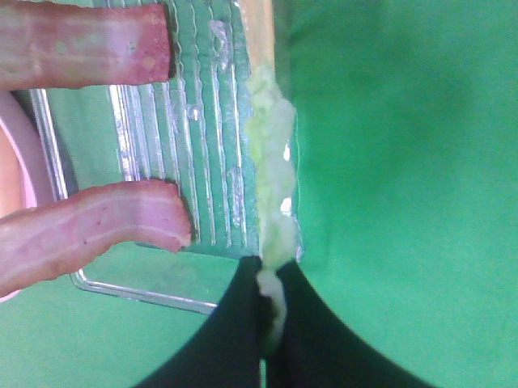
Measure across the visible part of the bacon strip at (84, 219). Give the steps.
True size ≈ 4.1 cm
Endpoints: (77, 193), (94, 257)
Size in pixels = sqrt((94 - 77)^2 + (257 - 193)^2) = 66 px
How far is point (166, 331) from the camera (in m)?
0.299
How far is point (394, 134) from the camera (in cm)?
20.2
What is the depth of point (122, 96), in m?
0.251
